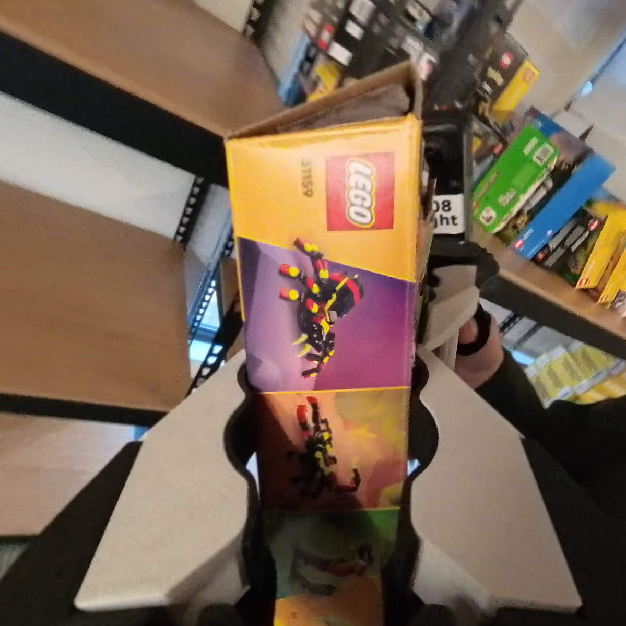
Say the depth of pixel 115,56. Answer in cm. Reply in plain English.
About 51.1 cm.
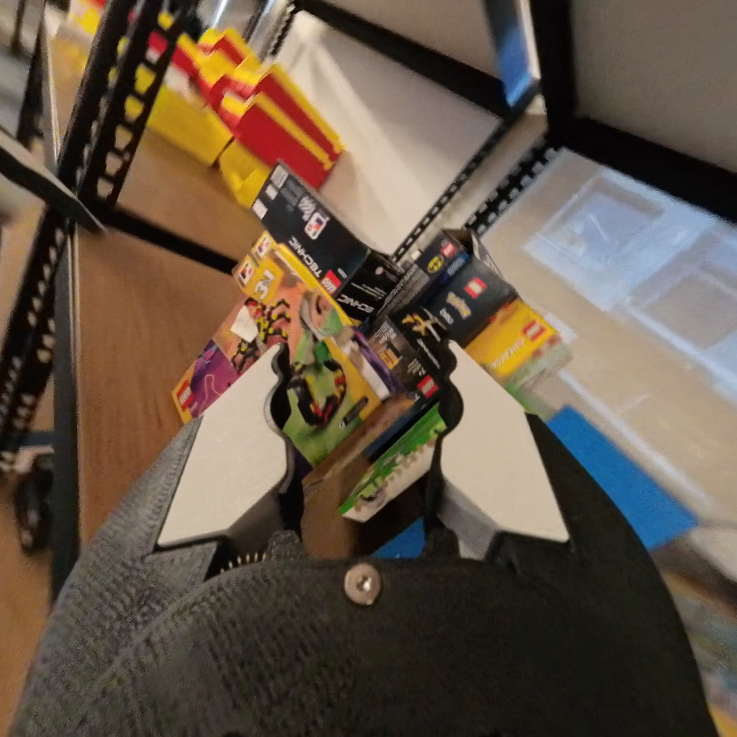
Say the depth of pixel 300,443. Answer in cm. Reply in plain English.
About 18.5 cm.
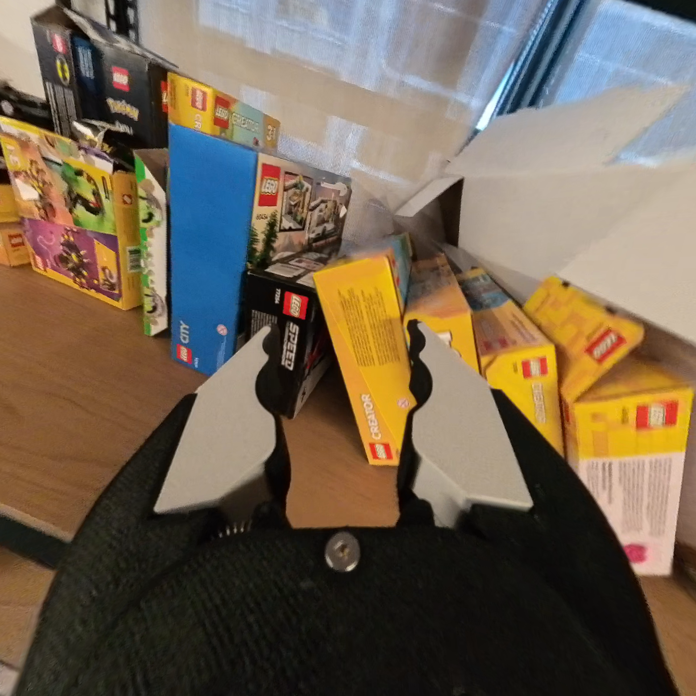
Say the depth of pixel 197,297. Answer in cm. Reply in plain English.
About 27.7 cm.
